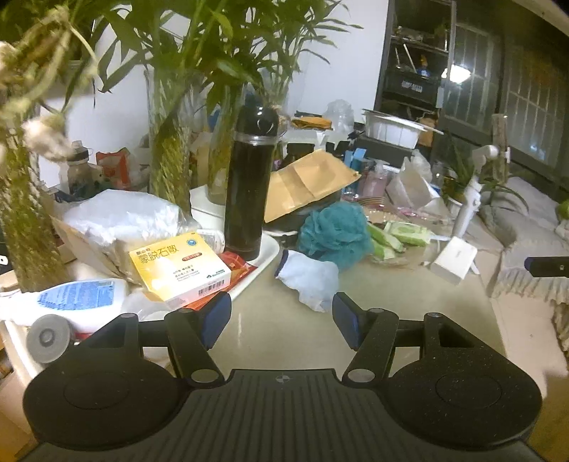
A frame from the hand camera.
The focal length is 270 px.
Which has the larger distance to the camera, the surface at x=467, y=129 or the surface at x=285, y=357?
The surface at x=467, y=129.
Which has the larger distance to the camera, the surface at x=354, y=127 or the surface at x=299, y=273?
The surface at x=354, y=127.
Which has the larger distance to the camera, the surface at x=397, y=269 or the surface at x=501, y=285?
The surface at x=501, y=285.
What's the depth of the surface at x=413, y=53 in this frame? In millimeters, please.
1072 millimetres.
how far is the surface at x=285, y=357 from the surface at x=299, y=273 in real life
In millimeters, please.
116 millimetres.
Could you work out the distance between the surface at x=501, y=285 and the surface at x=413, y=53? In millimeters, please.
1390 millimetres.
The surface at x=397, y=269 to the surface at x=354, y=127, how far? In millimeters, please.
784 millimetres.
